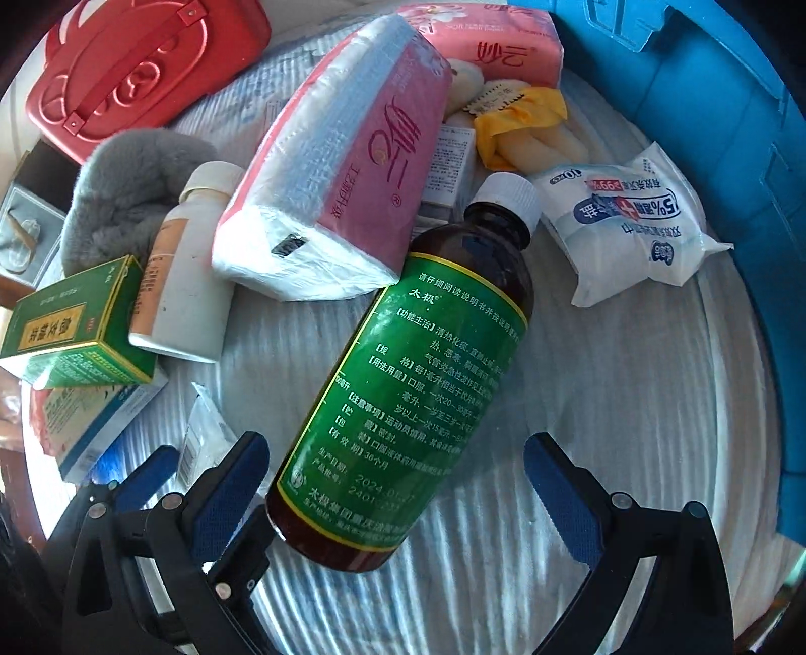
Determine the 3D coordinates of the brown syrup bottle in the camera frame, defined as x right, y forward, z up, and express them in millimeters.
(5, 79, -9)
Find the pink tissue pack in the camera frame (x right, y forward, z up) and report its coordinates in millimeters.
(-15, 73, 45)
